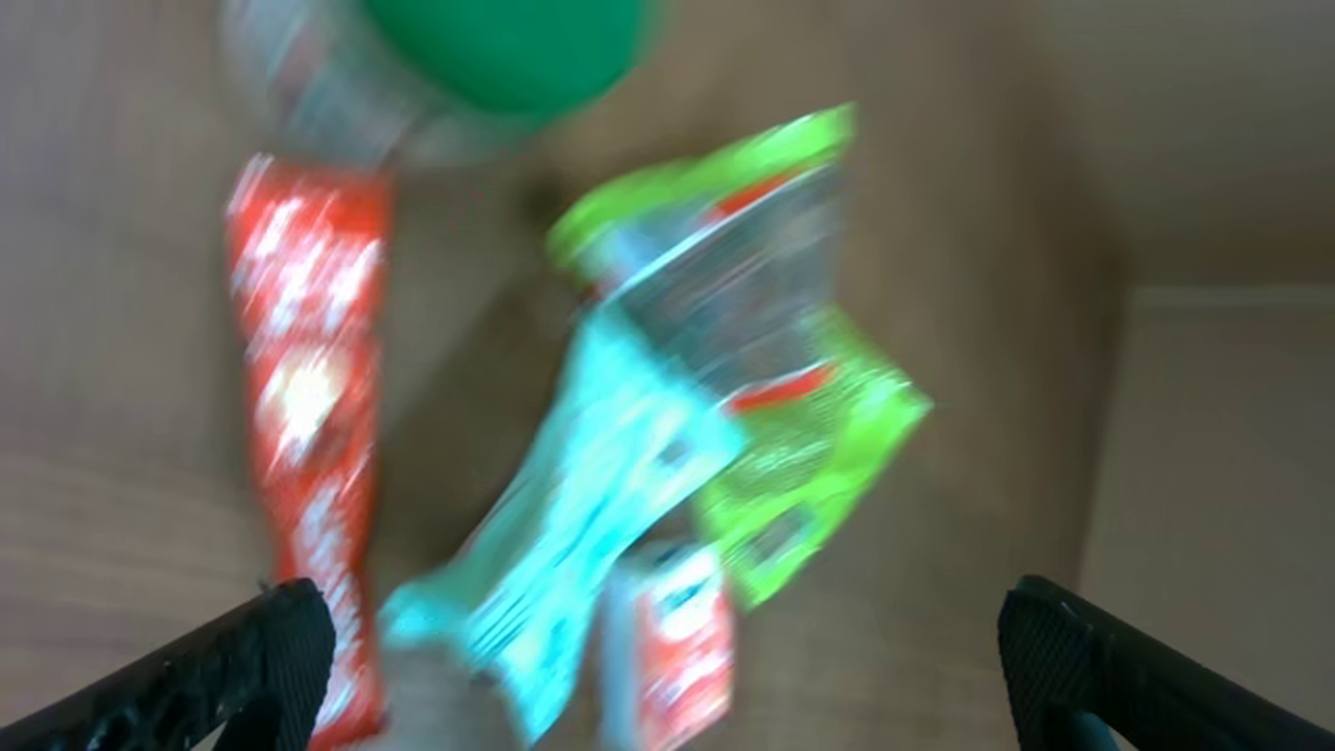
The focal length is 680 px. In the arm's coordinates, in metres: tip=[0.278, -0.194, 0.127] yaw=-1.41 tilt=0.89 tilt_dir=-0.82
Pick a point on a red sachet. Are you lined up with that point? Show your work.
Red sachet: at (307, 215)
Going straight down, the gripper lands at: (326, 490)
Error right in the image ≈ -0.005 m
Error up in the image ≈ 0.077 m
Image right, in the arm's axes = (cos(yaw), sin(yaw)) = (cos(-1.41), sin(-1.41)) = (0.160, -0.987)
Image up, in the arm's axes = (-sin(yaw), cos(yaw)) = (0.987, 0.160)
Move = error right × image right + error up × image up = -0.005 × (0.160, -0.987) + 0.077 × (0.987, 0.160) = (0.075, 0.017) m
Target = tip + move = (0.278, -0.194) + (0.075, 0.017) = (0.353, -0.177) m
Length of the move = √(0.075² + 0.017²) = 0.077 m
Lined up (within 0.02 m)? 0.077 ≥ 0.02, so no
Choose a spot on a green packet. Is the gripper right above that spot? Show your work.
Green packet: at (697, 240)
Going straight down, the gripper lands at: (326, 490)
Error right in the image ≈ 0.120 m
Error up in the image ≈ 0.083 m
Image right, in the arm's axes = (cos(yaw), sin(yaw)) = (cos(-1.41), sin(-1.41)) = (0.160, -0.987)
Image up, in the arm's axes = (-sin(yaw), cos(yaw)) = (0.987, 0.160)
Move = error right × image right + error up × image up = 0.120 × (0.160, -0.987) + 0.083 × (0.987, 0.160) = (0.101, -0.105) m
Target = tip + move = (0.278, -0.194) + (0.101, -0.105) = (0.379, -0.299) m
Length of the move = √(0.101² + (-0.105)²) = 0.146 m
Lined up (within 0.02 m)? 0.146 ≥ 0.02, so no
